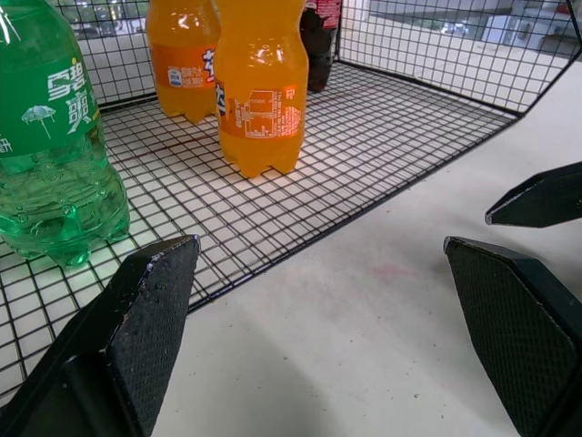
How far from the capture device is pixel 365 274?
0.186 metres

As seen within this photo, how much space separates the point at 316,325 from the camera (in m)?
0.162

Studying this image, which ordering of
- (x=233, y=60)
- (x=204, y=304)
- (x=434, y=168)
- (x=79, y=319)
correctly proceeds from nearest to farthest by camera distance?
(x=79, y=319)
(x=204, y=304)
(x=233, y=60)
(x=434, y=168)

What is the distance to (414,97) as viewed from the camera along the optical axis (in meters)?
0.401

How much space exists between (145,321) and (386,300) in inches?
5.13

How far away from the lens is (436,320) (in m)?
0.165

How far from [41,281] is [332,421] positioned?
15.7cm

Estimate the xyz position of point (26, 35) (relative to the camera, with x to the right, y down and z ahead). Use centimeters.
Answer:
(-10.0, -7.0, 13.4)

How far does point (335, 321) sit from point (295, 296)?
0.076 ft

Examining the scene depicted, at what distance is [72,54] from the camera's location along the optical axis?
14.9 centimetres

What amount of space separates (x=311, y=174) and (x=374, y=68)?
0.915ft

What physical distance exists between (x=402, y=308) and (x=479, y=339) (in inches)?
3.38

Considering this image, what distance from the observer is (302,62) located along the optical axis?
0.733 ft

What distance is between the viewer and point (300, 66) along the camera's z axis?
0.731ft

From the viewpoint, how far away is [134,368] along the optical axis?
0.206 ft

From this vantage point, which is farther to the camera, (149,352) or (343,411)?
(343,411)

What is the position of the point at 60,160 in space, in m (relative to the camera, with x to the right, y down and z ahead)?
(-0.103, -0.027, 0.159)

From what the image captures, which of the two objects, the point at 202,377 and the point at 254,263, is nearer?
the point at 202,377

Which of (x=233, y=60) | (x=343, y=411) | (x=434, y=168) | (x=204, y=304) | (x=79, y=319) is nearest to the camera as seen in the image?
(x=79, y=319)

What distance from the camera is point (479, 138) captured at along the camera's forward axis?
32.1 cm

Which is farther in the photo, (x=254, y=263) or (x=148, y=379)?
(x=254, y=263)

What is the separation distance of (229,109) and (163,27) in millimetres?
104

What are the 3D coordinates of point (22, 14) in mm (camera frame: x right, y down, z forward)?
(-101, -77, 133)
